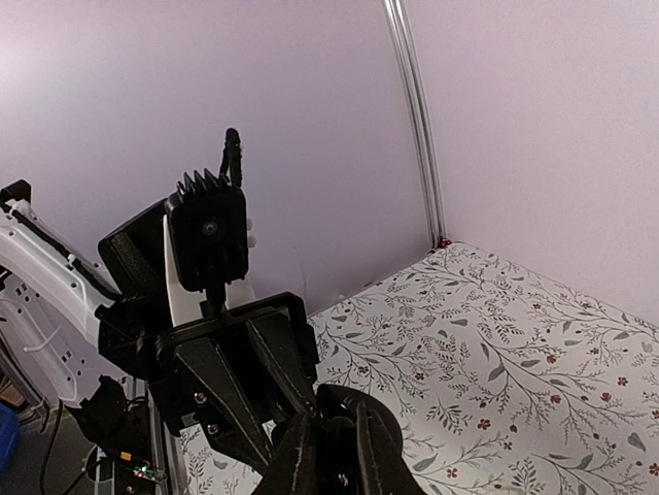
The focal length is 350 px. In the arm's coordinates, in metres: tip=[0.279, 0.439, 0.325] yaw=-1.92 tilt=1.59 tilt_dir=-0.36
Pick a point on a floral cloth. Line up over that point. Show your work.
Floral cloth: pixel (518, 382)
Spot straight below the gripper: below the image
Offset right in the image ≈ 0.186 m
Offset up in the image ≈ 0.236 m
Image right, in the arm's axes = (cos(yaw), sin(yaw)) = (cos(-1.92), sin(-1.92)) = (-0.342, -0.940)
Image up, in the arm's axes = (-sin(yaw), cos(yaw)) = (0.940, -0.342)
Move = offset right · image right + offset up · image up = 0.186 · (-0.342, -0.940) + 0.236 · (0.940, -0.342) = (0.158, -0.256) m
Goal = tip + move = (0.279, 0.439) + (0.158, -0.256) = (0.437, 0.183) m
Distance to move = √(0.158² + (-0.256)²) = 0.301 m
Already lined up (within 0.02 m)? 0.301 ≥ 0.02, so no
